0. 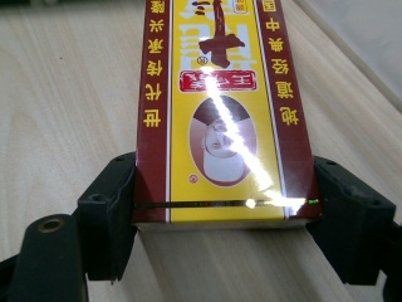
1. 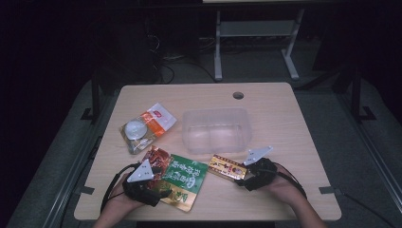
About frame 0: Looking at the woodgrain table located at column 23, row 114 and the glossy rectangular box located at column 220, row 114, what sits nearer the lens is the glossy rectangular box.
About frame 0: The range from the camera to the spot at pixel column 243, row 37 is 9.6 cm.
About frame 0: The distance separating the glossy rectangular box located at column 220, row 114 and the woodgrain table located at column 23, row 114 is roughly 9.9 cm.
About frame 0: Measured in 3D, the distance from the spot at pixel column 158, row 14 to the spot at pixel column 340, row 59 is 9.2 cm.
